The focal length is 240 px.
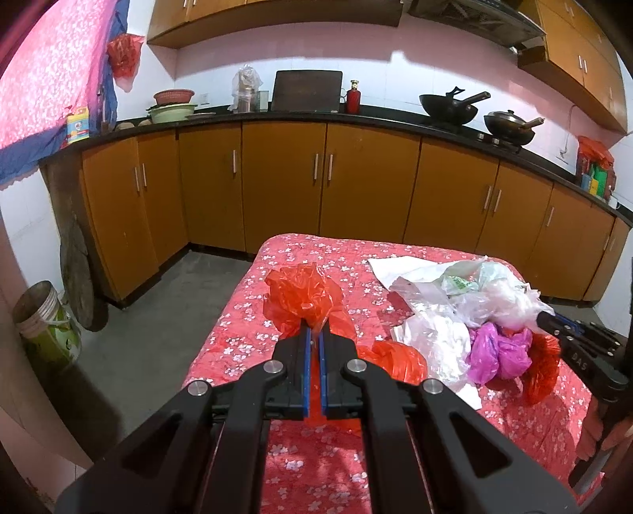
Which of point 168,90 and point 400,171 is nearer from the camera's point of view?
point 400,171

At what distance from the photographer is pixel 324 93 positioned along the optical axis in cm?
119.8

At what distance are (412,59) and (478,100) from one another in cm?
66.4

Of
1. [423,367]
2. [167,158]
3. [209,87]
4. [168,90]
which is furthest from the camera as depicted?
[209,87]

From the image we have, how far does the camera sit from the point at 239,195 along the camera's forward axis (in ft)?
3.511

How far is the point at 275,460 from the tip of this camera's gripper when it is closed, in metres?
0.127

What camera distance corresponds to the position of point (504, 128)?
0.834 metres

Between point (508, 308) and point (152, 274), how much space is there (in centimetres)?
131.3

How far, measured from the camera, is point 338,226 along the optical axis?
3.455 ft

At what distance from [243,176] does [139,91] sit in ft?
3.759

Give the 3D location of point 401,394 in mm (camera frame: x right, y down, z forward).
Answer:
(28, 45, 67)

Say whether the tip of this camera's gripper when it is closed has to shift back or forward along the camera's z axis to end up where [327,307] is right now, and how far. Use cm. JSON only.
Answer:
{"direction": "back", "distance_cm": 2.0}

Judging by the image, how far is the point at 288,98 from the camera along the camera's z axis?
4.029 feet

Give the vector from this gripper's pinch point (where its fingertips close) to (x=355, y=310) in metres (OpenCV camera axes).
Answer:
(0.050, 0.033, 0.173)

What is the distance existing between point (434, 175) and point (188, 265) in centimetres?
128.3

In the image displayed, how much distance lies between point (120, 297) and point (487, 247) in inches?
67.14

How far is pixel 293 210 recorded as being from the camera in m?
1.059

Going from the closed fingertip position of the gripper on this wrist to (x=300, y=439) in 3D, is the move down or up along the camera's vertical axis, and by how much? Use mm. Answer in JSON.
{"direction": "down", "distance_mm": 114}

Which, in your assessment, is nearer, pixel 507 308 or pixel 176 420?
pixel 176 420

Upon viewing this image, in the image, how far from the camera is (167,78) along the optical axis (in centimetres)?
120.6

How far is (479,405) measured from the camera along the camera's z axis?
0.170 m

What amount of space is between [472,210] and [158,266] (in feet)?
4.962

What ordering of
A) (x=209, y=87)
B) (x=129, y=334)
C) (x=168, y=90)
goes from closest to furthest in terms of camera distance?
(x=129, y=334), (x=168, y=90), (x=209, y=87)

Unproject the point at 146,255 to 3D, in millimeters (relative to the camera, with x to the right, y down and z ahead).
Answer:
(-808, -6, 960)

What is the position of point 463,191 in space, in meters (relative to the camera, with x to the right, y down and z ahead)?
(0.619, -0.274, 0.861)

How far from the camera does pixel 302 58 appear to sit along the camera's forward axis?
114.0cm

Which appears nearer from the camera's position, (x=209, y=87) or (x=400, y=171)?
(x=400, y=171)
